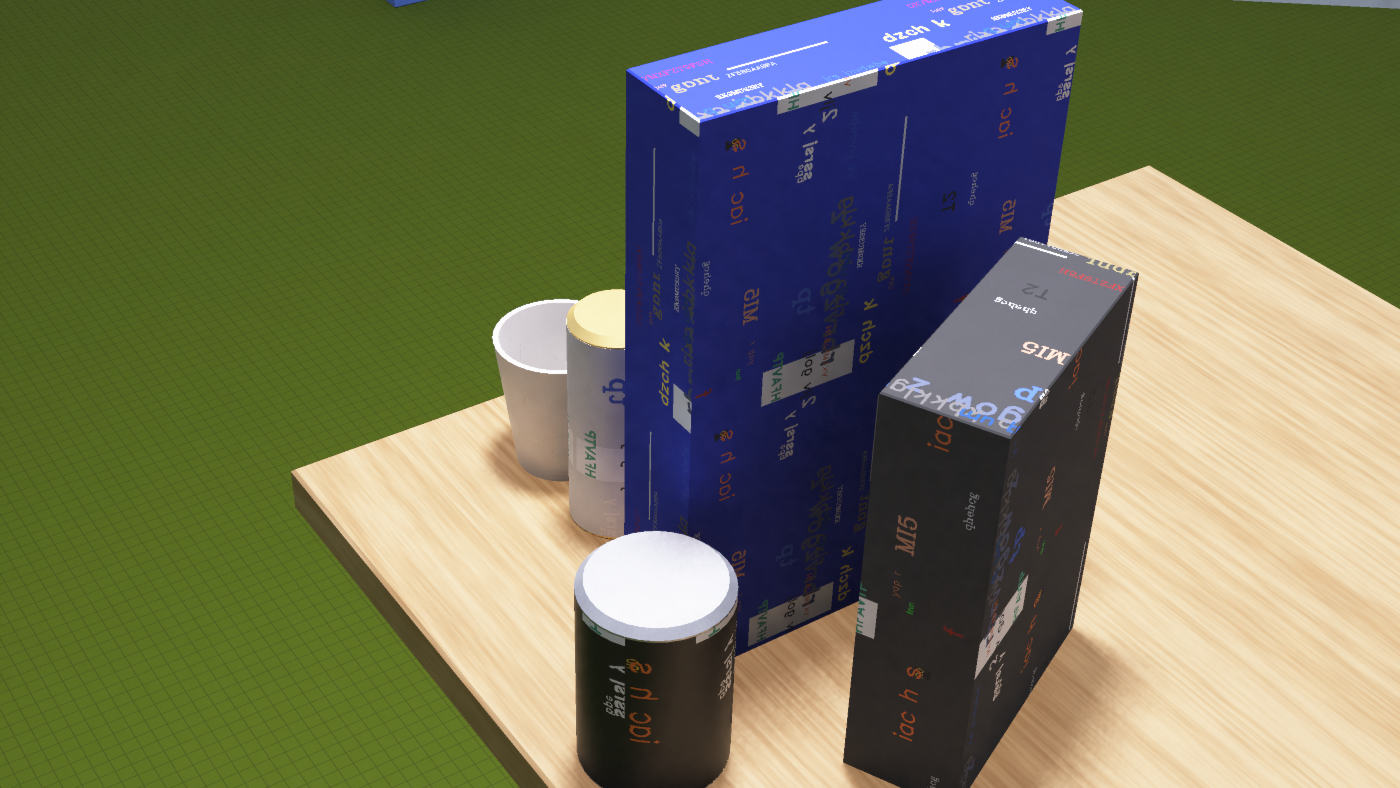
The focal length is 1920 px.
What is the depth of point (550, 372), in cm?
103.9
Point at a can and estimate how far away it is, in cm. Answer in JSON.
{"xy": [654, 661], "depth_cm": 84.2}
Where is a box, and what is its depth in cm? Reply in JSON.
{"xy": [816, 264], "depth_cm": 86.6}
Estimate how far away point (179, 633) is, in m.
2.358
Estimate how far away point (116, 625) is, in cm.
236.7
